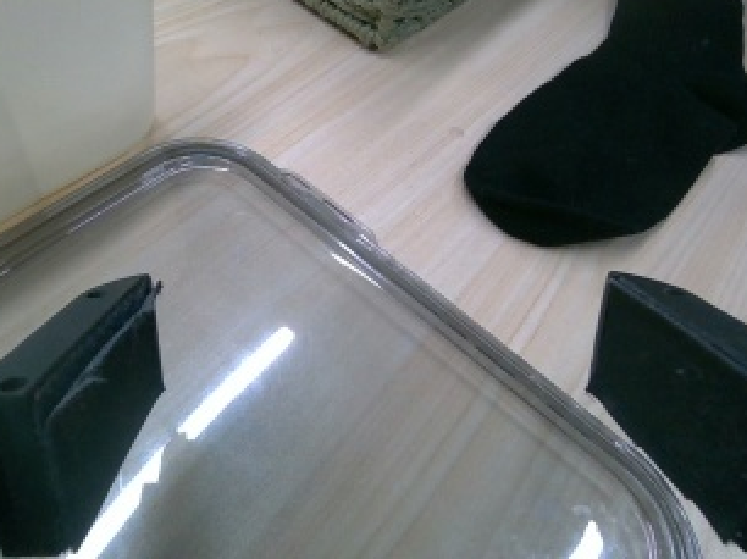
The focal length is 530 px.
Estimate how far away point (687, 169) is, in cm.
22.6
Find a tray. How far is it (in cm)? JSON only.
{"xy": [355, 435], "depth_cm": 14.3}
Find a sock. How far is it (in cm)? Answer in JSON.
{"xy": [589, 162], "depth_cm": 21.4}
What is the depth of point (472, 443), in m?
0.15
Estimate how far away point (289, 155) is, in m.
0.20
